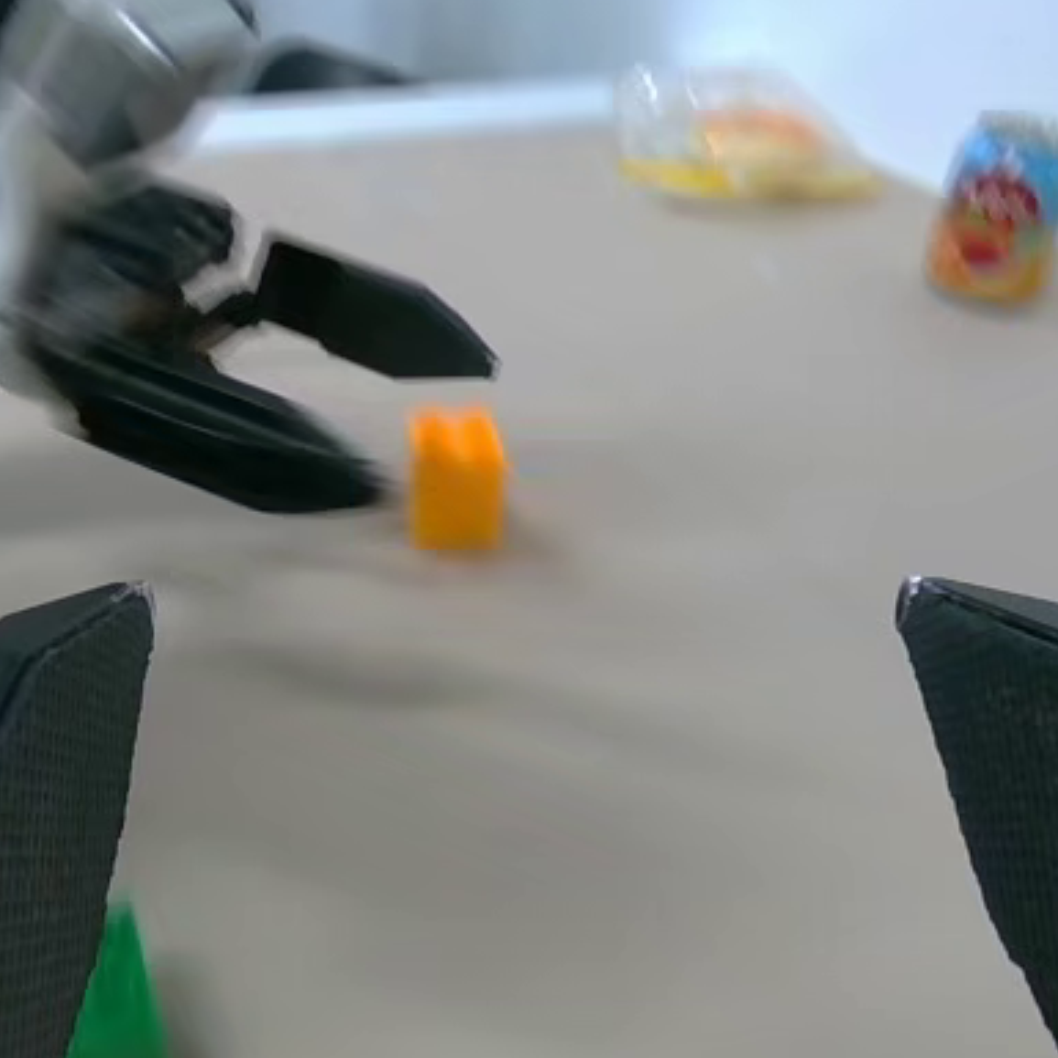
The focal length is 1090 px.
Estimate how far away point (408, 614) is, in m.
0.344
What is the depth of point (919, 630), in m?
0.097
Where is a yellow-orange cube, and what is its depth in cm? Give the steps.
Position in the image: (457, 452)
Endpoints: (458, 410), (458, 548)
Span in pixels = 548 - 410 = 138 px
True span ≈ 4.6 cm
Distance from the camera = focal length * true span / span in pixels = 1090 * 4.6 / 138 = 36.3 cm
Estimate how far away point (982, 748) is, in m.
0.088
